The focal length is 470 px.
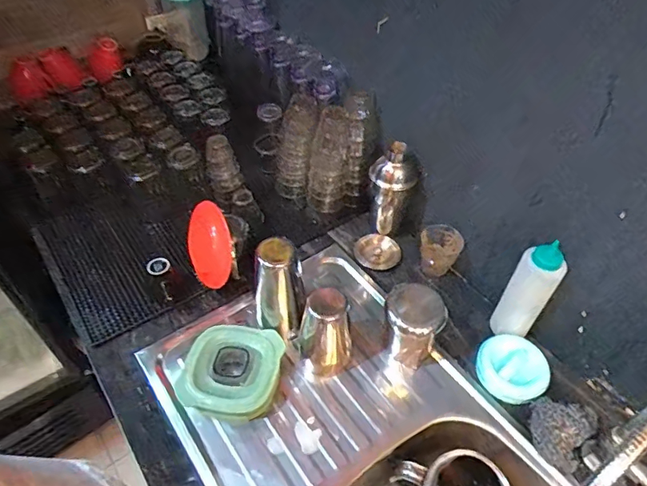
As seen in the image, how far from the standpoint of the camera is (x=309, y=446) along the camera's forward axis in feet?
2.14

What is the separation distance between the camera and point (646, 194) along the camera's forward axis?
21.74 inches

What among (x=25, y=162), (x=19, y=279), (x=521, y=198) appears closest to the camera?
(x=521, y=198)

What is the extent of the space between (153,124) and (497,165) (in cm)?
68.2

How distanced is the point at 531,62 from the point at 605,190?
0.21 meters

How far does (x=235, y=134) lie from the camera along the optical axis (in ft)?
3.32

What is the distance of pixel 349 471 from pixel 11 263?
1.04m

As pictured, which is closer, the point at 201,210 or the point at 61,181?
the point at 201,210

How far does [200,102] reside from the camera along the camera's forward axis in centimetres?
102.4

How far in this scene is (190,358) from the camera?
2.265 feet

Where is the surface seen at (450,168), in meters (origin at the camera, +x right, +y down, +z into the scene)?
(0.219, -0.128, 0.805)

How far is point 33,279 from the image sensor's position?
3.908 feet

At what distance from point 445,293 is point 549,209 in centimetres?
26.5

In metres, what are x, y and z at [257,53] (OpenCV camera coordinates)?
(-0.152, -0.435, 1.072)

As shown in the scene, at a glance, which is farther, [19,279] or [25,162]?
[19,279]

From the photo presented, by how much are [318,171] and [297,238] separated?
0.468 feet

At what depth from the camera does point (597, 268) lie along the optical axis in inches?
25.28

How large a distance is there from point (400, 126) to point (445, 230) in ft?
0.67

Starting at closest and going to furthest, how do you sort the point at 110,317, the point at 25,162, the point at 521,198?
the point at 521,198
the point at 110,317
the point at 25,162

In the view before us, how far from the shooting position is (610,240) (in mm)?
607

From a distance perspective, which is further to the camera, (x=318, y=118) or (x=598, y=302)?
(x=318, y=118)

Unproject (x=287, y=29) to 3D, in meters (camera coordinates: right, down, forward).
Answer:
(-0.074, -0.436, 0.955)

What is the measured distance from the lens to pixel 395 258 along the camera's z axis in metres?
0.87
